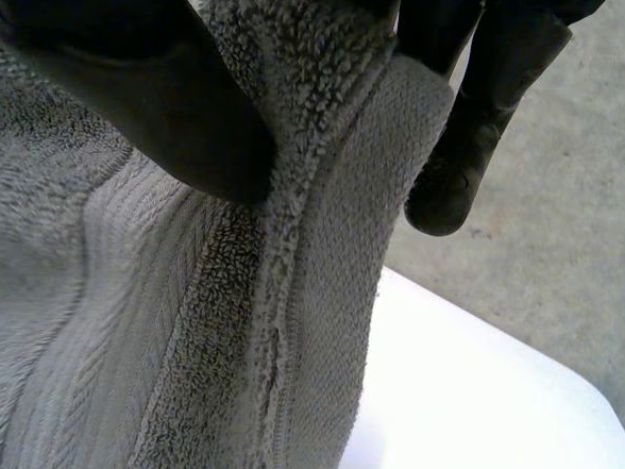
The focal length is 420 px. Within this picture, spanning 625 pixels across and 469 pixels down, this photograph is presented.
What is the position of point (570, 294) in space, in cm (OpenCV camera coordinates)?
(34.6, 8.0, 56.1)

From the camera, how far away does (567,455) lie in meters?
0.379

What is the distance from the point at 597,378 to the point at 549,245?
7.71 inches

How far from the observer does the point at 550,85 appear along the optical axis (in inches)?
20.61

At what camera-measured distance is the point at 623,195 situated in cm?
51.9

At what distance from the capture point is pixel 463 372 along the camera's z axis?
1.467 ft

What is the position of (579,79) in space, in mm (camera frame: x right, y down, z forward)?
(326, -190, 512)

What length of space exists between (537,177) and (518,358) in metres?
0.236

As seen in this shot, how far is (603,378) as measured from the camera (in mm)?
565

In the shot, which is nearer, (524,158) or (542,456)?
(542,456)

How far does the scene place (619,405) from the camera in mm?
565

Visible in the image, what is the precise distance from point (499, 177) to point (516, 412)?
29.9 cm

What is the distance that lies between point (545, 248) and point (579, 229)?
46 millimetres

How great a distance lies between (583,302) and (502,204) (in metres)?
0.168

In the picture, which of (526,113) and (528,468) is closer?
(528,468)

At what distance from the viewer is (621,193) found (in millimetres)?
520

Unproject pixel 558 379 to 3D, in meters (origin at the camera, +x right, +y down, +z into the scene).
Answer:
(0.310, 0.182, 0.525)

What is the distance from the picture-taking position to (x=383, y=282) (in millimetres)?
588

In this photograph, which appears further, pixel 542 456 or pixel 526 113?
pixel 526 113

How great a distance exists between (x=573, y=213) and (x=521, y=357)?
0.199 metres

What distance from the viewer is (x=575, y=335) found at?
568 millimetres
